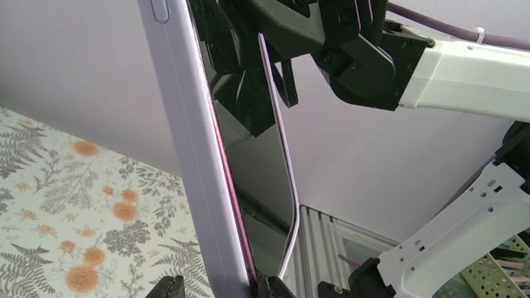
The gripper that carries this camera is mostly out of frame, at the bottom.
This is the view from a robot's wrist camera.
<question>Left/right offset of the lilac phone case at (x=190, y=137) with respect to the end effector, in millimeters?</question>
<answer>left by 8</answer>
<question>Compute the distance along the gripper's forward axis from the finger tips to the lilac phone case at (x=190, y=137). Use millimeters.</question>
<answer>9</answer>
<question>Am I supposed to move up or down in my camera frame to point at the lilac phone case at (x=190, y=137)?</question>
<answer>up</answer>
